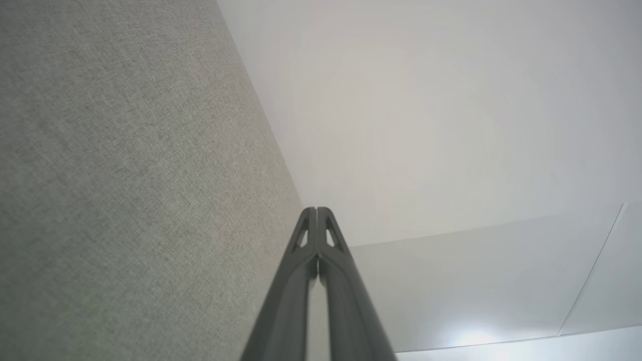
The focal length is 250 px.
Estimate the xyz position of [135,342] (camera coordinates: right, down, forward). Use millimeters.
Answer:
(-105, 97, 134)

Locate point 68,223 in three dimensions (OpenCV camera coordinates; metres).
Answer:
(-0.122, 0.025, 0.114)

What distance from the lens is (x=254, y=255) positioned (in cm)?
26.0

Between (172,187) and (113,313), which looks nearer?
(113,313)

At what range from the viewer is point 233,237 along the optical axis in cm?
23.2

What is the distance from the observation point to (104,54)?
5.78 inches

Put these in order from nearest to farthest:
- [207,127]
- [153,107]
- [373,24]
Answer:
[153,107] < [207,127] < [373,24]

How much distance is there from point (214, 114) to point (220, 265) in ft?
0.474

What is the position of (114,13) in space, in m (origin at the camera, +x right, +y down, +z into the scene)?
(-0.140, -0.108, 0.160)

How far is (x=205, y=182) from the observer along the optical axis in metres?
0.211

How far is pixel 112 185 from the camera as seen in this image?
0.137m

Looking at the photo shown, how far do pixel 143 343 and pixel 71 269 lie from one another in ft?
0.203

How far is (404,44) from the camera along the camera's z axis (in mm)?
442

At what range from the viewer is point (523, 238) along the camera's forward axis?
0.628m

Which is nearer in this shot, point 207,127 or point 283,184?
point 207,127

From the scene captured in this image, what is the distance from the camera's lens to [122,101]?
0.502 feet

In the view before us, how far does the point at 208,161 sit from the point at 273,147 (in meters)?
0.178

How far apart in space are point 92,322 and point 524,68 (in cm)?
62.4

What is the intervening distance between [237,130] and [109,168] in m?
0.156

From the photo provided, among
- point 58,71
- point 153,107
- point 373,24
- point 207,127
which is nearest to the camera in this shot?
point 58,71

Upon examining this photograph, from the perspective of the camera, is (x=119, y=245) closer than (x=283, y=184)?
Yes

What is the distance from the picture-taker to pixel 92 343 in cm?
11.5

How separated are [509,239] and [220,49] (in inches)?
30.89
